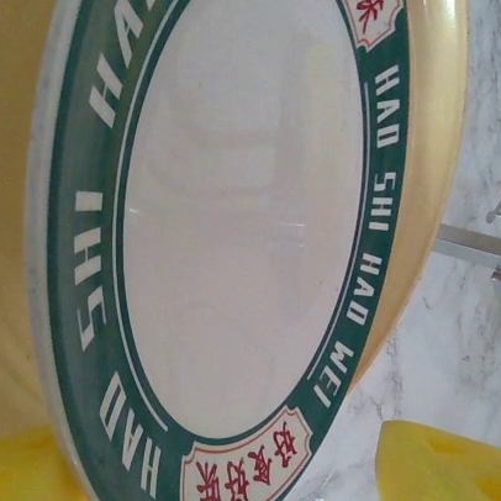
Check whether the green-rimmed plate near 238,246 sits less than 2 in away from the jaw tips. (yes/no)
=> no
